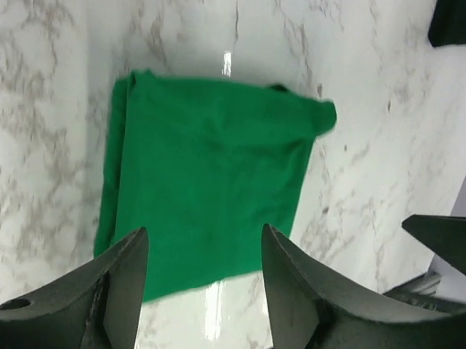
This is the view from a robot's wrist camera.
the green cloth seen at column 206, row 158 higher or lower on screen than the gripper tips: Higher.
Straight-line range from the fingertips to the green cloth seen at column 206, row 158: 147mm.
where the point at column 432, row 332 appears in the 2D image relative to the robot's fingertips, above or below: Below.
